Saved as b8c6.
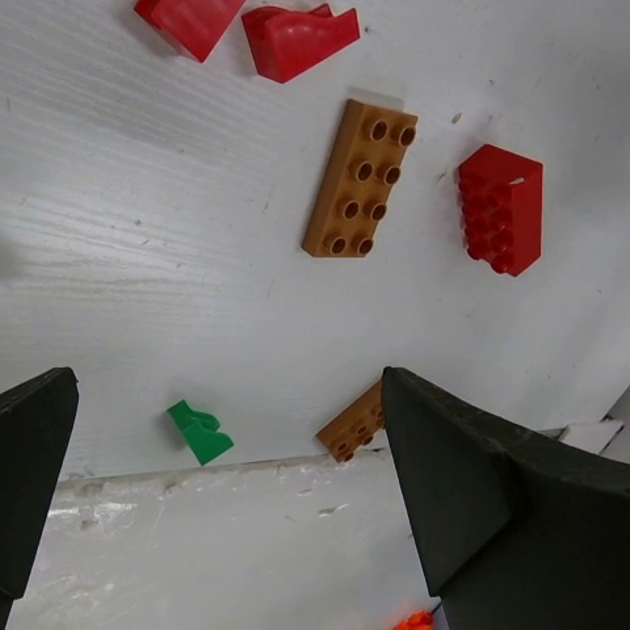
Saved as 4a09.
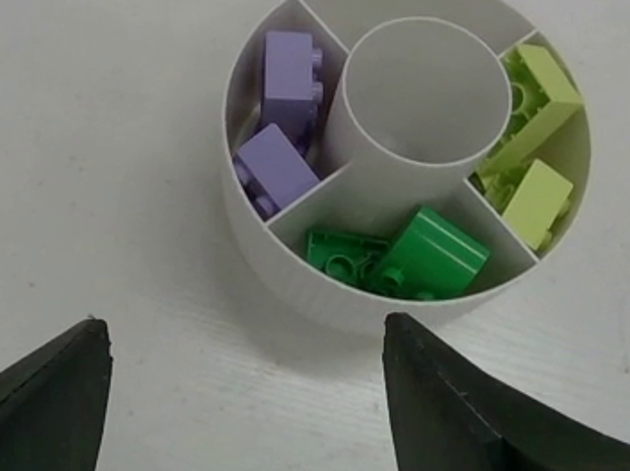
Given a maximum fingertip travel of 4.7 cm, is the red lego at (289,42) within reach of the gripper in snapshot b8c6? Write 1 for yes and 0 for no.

0

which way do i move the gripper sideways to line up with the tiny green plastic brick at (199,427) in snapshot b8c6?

left

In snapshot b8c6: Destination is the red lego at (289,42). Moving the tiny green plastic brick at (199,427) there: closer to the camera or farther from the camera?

closer

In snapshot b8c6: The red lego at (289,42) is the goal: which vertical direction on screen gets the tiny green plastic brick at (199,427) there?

up

